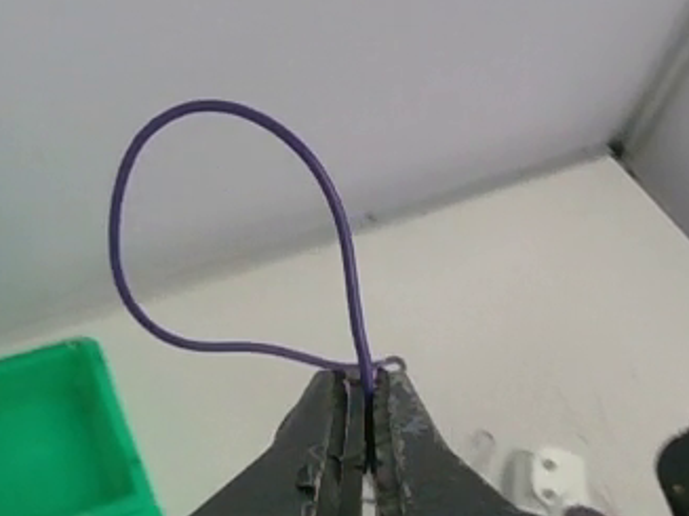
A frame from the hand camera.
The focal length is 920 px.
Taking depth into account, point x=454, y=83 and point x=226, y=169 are 23 cm apart.
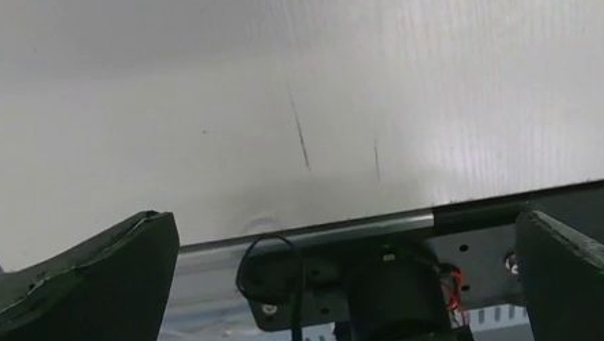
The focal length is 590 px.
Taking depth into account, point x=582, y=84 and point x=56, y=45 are 29 cm apart.
